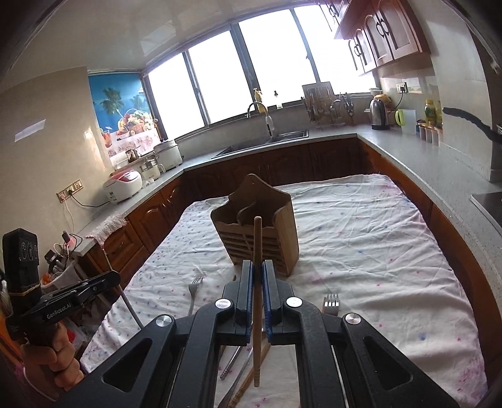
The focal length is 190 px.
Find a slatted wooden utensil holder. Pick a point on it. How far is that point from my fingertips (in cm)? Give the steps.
Where the fingertips would meet: at (256, 268), depth ~ 12.9 cm
Slatted wooden utensil holder: at (255, 199), depth ~ 38.0 cm
Ahead = object depth - fingertip depth = 38.0 - 12.9 = 25.1 cm
Right of the fingertips ~ 0.0 cm
Down from the fingertips ~ -6.8 cm
Straight-line distance = sqrt(ahead**2 + right**2 + down**2) = sqrt(25.1**2 + 0.0**2 + (-6.8)**2) = 26.0 cm
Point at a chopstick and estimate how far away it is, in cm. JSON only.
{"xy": [250, 376], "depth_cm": 20.3}
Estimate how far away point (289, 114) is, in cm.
166.8
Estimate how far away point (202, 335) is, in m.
0.057
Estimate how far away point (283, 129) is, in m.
1.756
